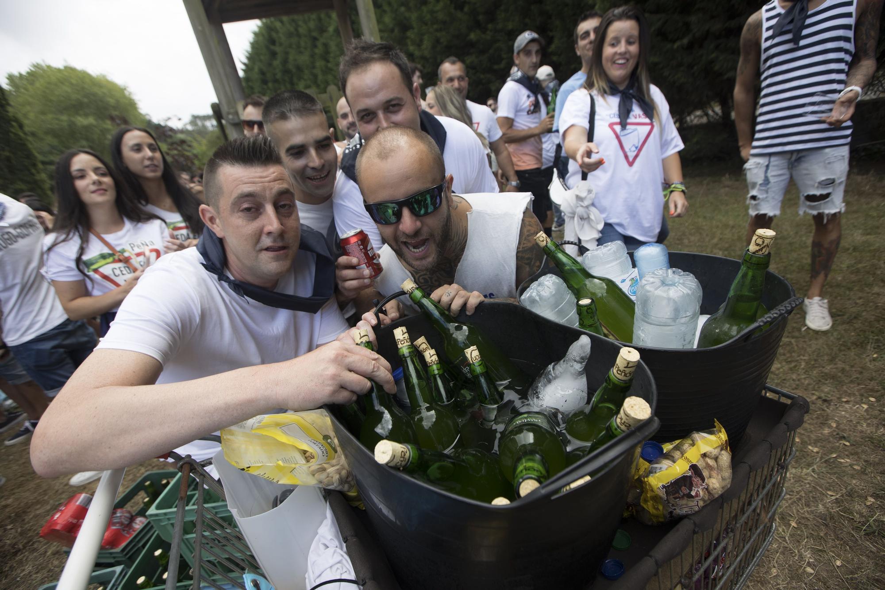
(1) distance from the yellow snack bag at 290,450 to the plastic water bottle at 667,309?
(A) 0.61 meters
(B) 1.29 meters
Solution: A
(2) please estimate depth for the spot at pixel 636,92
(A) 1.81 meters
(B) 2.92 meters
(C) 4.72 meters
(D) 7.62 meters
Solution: A
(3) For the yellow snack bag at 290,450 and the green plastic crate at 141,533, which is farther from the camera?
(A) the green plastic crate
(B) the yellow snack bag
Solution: A
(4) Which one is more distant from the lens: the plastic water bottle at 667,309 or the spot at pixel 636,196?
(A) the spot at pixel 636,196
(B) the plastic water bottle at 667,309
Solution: A
